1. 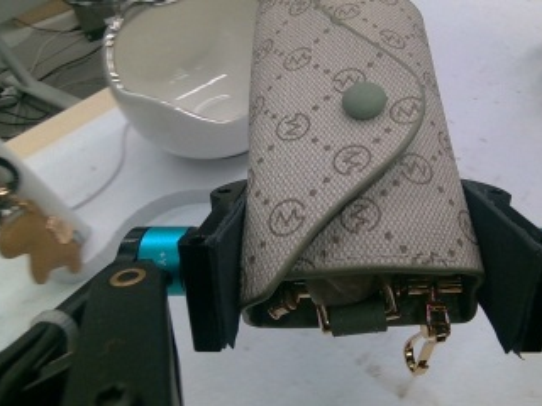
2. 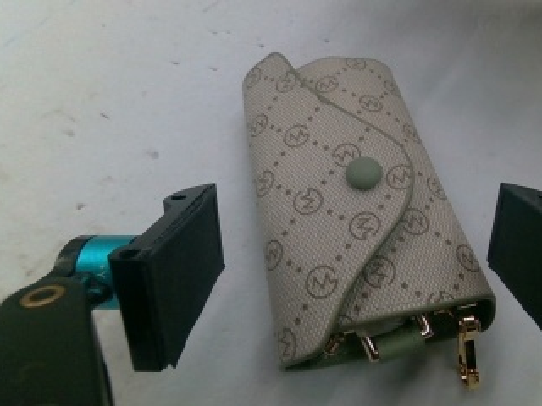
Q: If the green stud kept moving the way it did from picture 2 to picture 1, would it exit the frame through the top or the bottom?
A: the top
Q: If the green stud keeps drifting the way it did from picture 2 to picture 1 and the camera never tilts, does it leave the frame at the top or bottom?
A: top
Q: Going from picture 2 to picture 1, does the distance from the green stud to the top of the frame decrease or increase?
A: decrease
